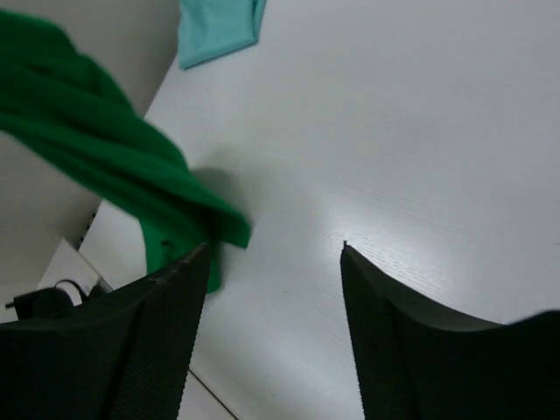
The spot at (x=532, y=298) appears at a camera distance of 12.1 inches.
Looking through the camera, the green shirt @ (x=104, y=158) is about 13.3 inches away.
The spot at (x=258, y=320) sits 17.7 inches from the camera.
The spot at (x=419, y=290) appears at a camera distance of 14.2 inches.
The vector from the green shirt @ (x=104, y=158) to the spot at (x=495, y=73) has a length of 17.0 inches.
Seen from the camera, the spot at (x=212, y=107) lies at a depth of 24.8 inches.
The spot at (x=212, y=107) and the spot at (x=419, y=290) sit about 18.6 inches from each other.
